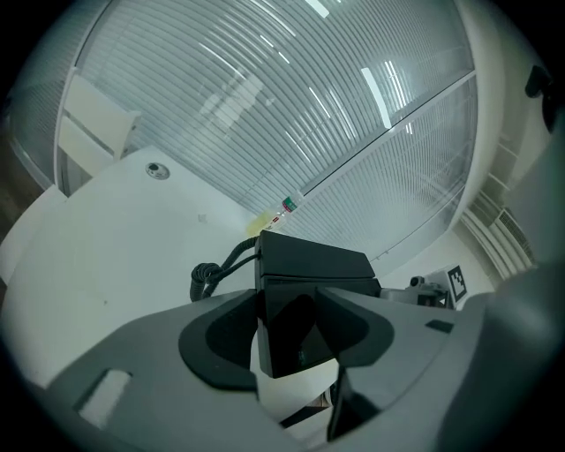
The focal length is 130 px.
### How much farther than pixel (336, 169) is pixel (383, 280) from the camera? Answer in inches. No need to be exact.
37 inches

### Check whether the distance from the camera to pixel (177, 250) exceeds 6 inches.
yes

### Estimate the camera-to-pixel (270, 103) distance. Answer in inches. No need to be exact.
12 inches

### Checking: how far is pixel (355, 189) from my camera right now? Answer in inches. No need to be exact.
22 inches

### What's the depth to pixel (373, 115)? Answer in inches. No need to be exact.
14 inches

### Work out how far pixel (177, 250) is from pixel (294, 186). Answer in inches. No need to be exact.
17 inches

